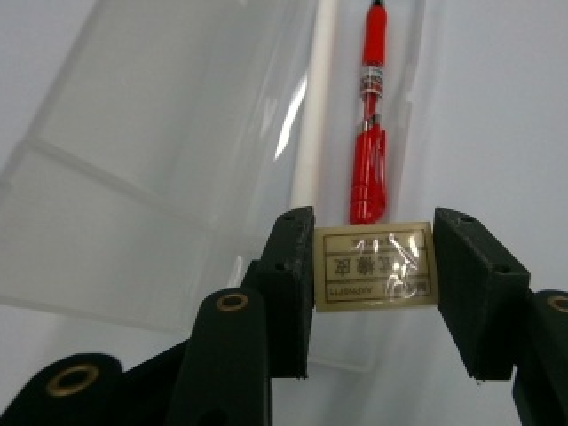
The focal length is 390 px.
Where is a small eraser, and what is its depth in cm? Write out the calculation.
Location: (375, 274)
Endpoints: (372, 226), (377, 308)
Size in pixels = √((377 - 372)² + (308 - 226)²) = 82 px
True size ≈ 2.0 cm
Depth = focal length · true size / size in pixels = 390 · 2.0 / 82 = 9.5 cm
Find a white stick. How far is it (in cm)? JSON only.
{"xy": [306, 185], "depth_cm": 17.2}
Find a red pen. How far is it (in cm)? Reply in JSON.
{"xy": [368, 178], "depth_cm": 17.3}
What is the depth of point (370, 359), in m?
0.158
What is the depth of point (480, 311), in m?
0.075
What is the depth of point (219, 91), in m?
0.211
